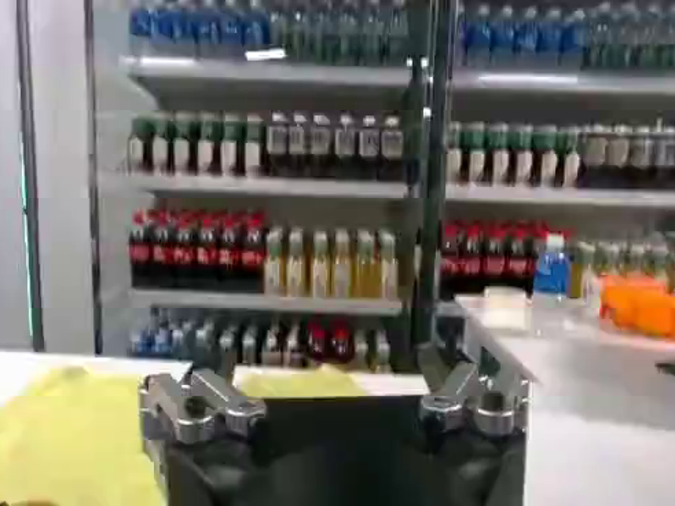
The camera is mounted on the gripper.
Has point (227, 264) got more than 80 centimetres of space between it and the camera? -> Yes
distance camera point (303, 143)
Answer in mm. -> Around 1380 millimetres
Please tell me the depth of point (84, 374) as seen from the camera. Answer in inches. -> Around 24.1 inches
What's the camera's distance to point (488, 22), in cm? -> Around 138.8 centimetres
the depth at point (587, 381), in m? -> Around 0.719 metres
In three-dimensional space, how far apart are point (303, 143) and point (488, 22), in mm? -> Around 674 millimetres
